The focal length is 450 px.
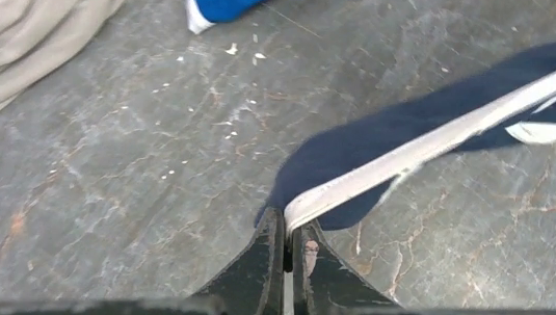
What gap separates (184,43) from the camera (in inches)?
15.77

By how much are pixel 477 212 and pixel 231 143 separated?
0.21m

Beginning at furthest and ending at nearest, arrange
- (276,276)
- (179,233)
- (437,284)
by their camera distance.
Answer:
1. (179,233)
2. (437,284)
3. (276,276)

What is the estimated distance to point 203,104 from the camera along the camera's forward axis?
1.270 ft

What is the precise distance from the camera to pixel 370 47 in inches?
15.20

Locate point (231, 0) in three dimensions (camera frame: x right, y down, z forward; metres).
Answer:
(-0.039, -0.133, 0.382)

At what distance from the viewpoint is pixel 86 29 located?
15.65 inches

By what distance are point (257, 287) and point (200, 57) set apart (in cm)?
33.8

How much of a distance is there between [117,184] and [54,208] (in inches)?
2.21

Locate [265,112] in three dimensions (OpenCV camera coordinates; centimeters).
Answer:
(-1.0, -3.8, 38.1)

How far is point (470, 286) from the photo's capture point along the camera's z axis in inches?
13.34

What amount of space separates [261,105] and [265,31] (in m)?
0.07

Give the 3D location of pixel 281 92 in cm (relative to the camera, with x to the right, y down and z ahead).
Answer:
(0.3, -5.6, 38.4)

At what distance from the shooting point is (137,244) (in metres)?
0.37

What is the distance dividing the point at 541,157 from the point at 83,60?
1.309 feet

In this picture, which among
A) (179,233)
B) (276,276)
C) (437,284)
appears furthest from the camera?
(179,233)

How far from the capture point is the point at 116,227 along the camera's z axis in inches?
14.61

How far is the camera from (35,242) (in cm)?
37.4

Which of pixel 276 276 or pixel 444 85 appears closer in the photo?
pixel 276 276

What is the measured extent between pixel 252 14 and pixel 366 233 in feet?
0.70

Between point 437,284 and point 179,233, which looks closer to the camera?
point 437,284

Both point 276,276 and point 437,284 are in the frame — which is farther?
point 437,284

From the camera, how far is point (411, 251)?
1.141ft
